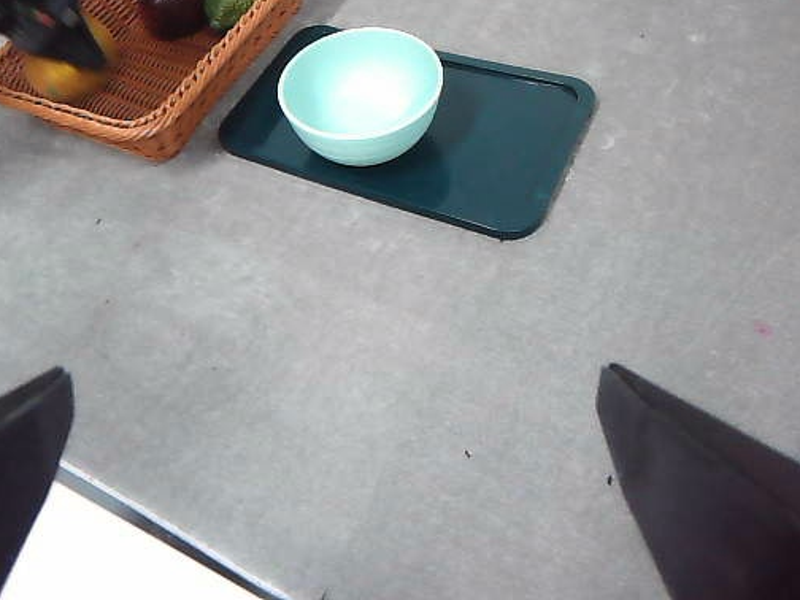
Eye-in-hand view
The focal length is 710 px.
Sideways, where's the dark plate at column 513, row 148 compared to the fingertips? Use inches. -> Right: 5.2 in.
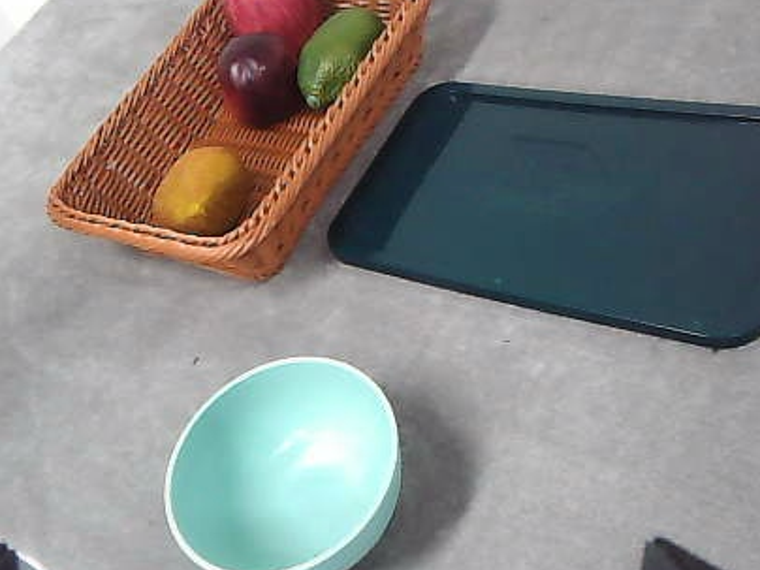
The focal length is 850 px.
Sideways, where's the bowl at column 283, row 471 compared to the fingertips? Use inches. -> Left: 1.0 in.
